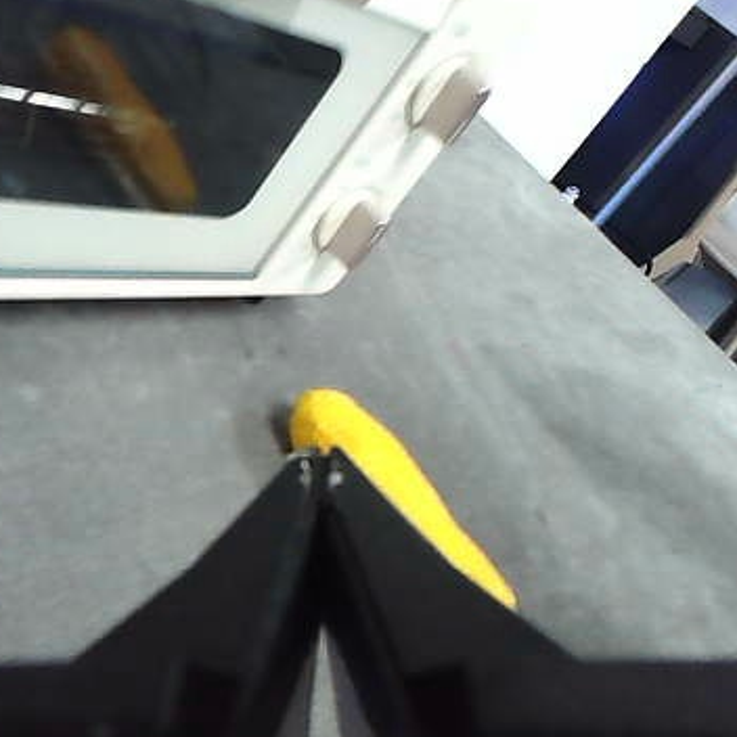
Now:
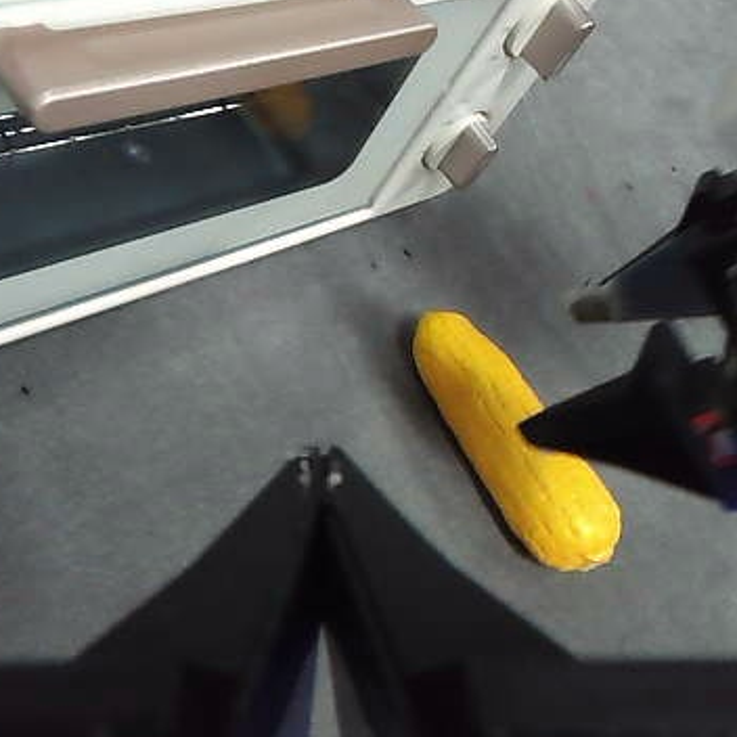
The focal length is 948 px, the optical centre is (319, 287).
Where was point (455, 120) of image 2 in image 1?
[350, 189]
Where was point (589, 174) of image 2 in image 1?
[451, 331]
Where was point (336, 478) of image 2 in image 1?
on the gripper
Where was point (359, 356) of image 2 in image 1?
[232, 428]
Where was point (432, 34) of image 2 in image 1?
out of view
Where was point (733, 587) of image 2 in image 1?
hidden
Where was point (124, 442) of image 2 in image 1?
out of view
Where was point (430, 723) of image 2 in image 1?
on the gripper
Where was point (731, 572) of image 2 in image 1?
hidden
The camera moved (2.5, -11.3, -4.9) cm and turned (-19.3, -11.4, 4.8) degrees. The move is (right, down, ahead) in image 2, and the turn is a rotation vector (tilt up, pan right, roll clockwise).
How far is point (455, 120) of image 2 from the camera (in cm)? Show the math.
Same point in image 1: (350, 189)
Lens distortion: small
Corrected for the turn = (350, 189) rotated by (19.3, 11.4, -4.8) degrees = (533, -179)
Parallax in y = -179 - 120 = -299 px
Pixels from centre = -179 - 287 = -466 px
Depth = (focal length · move down - pixels from centre · move ahead) / parallax = (948 · (-11.3) - (-466) · (-4.9)) / (-299) = (-10712.4 - 2283.4) / (-299) = -12995.8 / (-299) = 43.5 cm
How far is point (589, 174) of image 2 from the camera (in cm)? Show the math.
Same point in image 1: (451, 331)
Lens distortion: small
Corrected for the turn = (451, 331) rotated by (19.3, 11.4, -4.8) degrees = (653, -25)
Parallax in y = -25 - 174 = -199 px
Pixels from centre = -25 - 287 = -312 px
Depth = (focal length · move down - pixels from centre · move ahead) / parallax = (948 · (-11.3) - (-312) · (-4.9)) / (-199) = (-10712.4 - 1528.8) / (-199) = -12241.2 / (-199) = 61.5 cm
